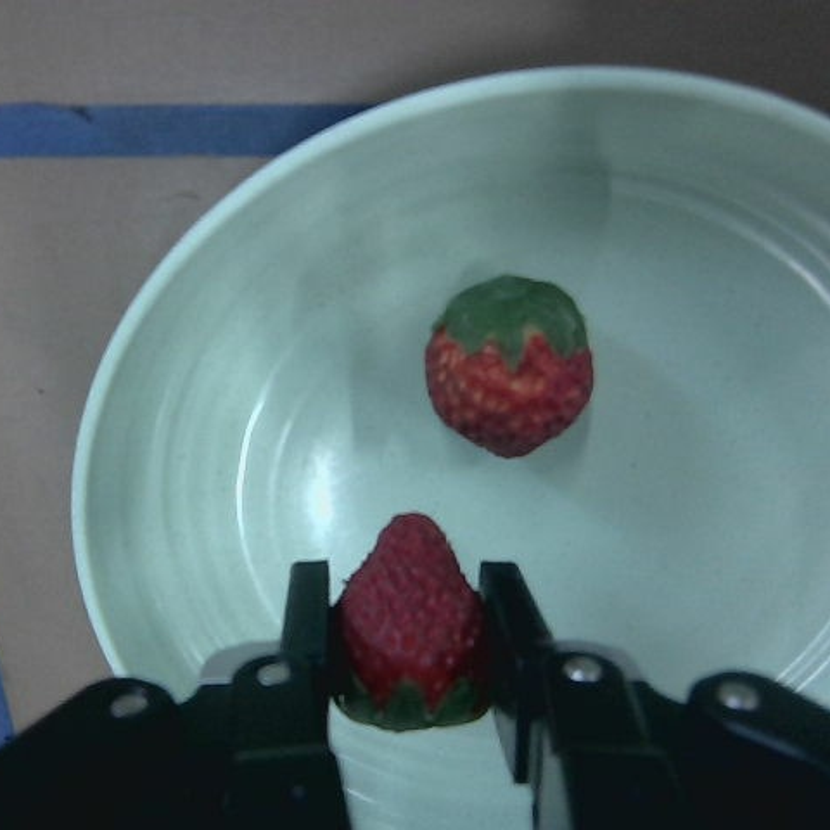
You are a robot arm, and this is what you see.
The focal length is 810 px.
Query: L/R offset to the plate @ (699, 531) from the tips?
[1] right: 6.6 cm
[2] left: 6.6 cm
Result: [1] right: 6.6 cm
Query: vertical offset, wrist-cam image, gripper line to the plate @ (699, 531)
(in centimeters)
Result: Up: 0.7 cm.
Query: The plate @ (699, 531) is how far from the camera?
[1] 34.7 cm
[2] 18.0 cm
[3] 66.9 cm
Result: [2] 18.0 cm
